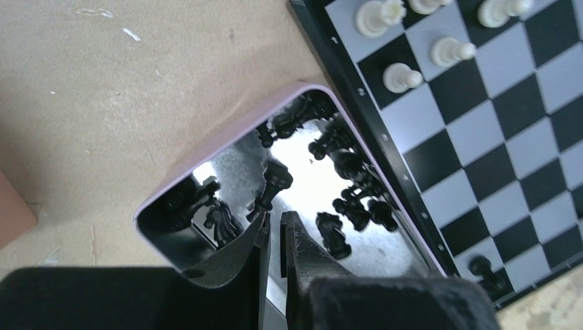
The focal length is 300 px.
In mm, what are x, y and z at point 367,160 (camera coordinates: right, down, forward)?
(43, -4, 178)

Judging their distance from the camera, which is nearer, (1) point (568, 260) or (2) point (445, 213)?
(2) point (445, 213)

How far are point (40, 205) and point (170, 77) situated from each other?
0.11 meters

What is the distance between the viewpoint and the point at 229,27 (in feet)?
0.54

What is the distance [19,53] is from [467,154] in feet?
0.86

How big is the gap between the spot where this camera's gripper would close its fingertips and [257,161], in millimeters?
50

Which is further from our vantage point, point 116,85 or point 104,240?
point 104,240

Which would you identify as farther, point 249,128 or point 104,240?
point 104,240

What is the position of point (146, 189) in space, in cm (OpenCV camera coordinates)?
(-9.4, 1.4, 18.5)

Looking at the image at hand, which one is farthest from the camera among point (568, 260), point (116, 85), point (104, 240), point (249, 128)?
point (568, 260)

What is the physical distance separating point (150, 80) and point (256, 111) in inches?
2.47

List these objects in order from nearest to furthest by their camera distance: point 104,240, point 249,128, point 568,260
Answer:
1. point 249,128
2. point 104,240
3. point 568,260

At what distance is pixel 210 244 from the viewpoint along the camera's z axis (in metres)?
0.20

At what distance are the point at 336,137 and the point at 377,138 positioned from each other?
25mm

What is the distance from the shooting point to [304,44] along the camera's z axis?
0.560 feet

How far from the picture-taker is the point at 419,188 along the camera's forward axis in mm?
193

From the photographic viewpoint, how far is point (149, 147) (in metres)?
0.18

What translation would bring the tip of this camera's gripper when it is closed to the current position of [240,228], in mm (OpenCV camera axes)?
(-29, 15, 49)

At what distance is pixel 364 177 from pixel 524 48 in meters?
0.12

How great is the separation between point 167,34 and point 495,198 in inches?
9.16

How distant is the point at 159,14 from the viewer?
15.7 centimetres

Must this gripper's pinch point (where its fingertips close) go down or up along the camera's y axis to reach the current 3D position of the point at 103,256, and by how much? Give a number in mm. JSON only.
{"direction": "down", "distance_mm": 34}

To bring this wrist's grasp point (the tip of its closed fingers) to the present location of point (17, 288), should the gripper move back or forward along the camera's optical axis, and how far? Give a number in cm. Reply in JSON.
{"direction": "back", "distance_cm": 11.6}

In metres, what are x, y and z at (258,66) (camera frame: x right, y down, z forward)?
(-0.022, -0.059, 0.171)

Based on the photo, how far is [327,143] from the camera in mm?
182

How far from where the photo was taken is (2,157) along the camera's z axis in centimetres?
16.8

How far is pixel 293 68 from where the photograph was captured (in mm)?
174
